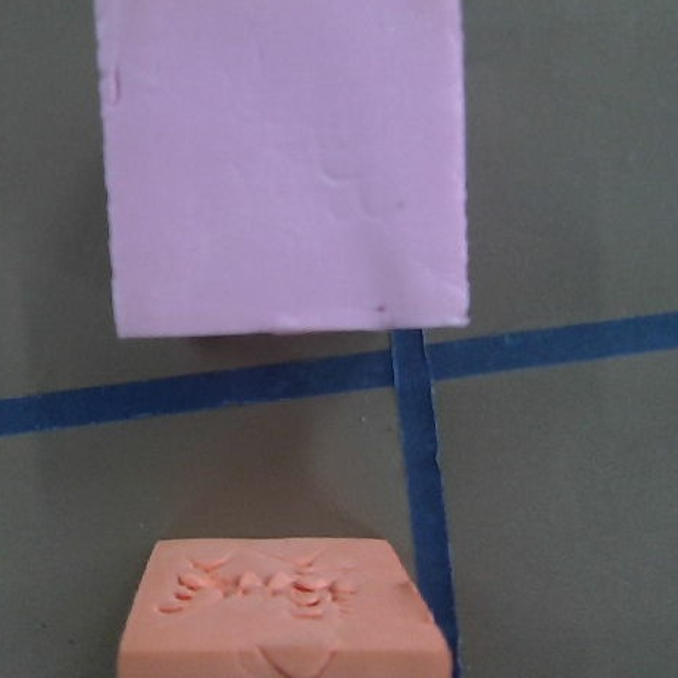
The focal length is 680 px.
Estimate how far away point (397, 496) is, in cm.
18.3
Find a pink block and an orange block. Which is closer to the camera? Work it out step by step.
Pink block: pixel (284, 111), depth: about 11.9 cm
Orange block: pixel (225, 608), depth: about 14.2 cm
Compare the depths: 11.9 < 14.2
Closer: pink block
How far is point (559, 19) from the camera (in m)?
0.176
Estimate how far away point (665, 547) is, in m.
0.185
